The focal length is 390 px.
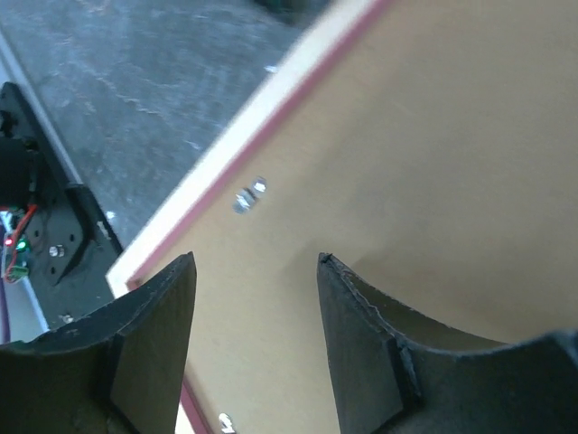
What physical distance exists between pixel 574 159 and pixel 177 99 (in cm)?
20.2

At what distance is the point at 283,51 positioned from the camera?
20.0 cm

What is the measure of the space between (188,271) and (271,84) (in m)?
0.097

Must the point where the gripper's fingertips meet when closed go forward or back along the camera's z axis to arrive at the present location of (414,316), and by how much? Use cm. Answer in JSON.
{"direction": "back", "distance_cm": 5.9}

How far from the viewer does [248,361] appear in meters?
0.200

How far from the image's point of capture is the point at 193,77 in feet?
0.763

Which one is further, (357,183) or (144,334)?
(357,183)

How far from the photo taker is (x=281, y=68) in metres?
0.176

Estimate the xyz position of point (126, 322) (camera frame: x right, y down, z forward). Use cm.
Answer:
(-3.5, 2.2, 8.0)

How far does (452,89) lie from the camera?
0.492 feet

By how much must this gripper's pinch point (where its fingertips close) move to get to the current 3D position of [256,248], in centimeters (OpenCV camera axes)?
(-0.4, -0.2, 4.8)

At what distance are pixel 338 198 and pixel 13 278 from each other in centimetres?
31.2

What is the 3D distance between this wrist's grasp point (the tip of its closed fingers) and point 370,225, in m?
0.052

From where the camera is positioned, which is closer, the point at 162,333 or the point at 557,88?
the point at 162,333

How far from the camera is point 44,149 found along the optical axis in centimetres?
31.1

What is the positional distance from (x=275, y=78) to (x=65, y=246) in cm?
22.0

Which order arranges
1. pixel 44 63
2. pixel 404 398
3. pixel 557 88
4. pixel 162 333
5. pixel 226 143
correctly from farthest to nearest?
pixel 44 63
pixel 226 143
pixel 557 88
pixel 162 333
pixel 404 398

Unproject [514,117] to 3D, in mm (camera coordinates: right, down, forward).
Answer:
(79, -35, 143)

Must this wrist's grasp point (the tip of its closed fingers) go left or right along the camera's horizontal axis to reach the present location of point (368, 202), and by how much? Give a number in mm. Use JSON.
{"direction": "right", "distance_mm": 46}

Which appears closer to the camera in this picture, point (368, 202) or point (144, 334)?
point (144, 334)

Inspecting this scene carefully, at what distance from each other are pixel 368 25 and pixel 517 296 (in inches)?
4.71

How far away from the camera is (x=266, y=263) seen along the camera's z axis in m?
0.194

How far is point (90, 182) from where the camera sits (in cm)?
29.1

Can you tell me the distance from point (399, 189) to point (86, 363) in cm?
13.3

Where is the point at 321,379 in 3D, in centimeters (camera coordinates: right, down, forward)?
(1.5, 7.5, 18.1)

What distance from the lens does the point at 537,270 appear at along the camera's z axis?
0.471 ft

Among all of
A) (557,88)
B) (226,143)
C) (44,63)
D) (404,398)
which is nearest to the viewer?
(404,398)
